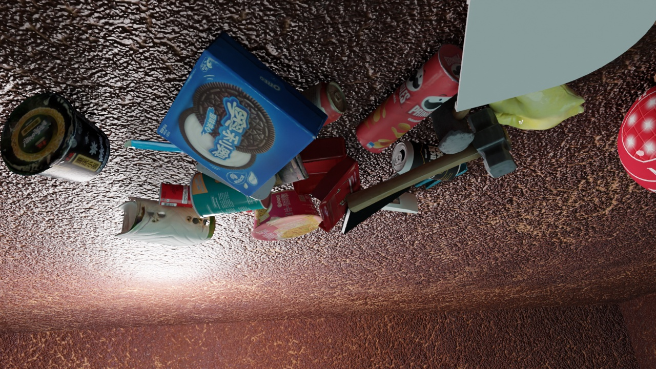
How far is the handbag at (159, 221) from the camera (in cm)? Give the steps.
Edge pixels: (118, 207), (215, 224)
Physical size across the line of sight ≈ 23.4 cm
Apparent size = √((215 - 118)² + (224 - 207)²) = 98 px
Focal length ≈ 470 px
Depth = focal length × physical size / apparent size = 470 × 23.4 / 98 = 112.2 cm
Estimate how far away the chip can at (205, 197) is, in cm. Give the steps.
Edge pixels: (162, 183), (257, 209)
Physical size across the line of sight ≈ 22.8 cm
Apparent size = √((257 - 162)² + (209 - 183)²) = 98 px
Depth = focal length × physical size / apparent size = 470 × 22.8 / 98 = 109.3 cm
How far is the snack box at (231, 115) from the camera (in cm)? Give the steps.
Edge pixels: (196, 61), (305, 148)
Physical size across the line of sight ≈ 22.1 cm
Apparent size = √((305 - 196)² + (148 - 61)²) = 139 px
Depth = focal length × physical size / apparent size = 470 × 22.1 / 139 = 74.7 cm
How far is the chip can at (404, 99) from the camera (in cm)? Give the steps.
Edge pixels: (363, 147), (462, 52)
Physical size across the line of sight ≈ 22.9 cm
Apparent size = √((462 - 363)² + (147 - 52)²) = 137 px
Depth = focal length × physical size / apparent size = 470 × 22.9 / 137 = 78.6 cm
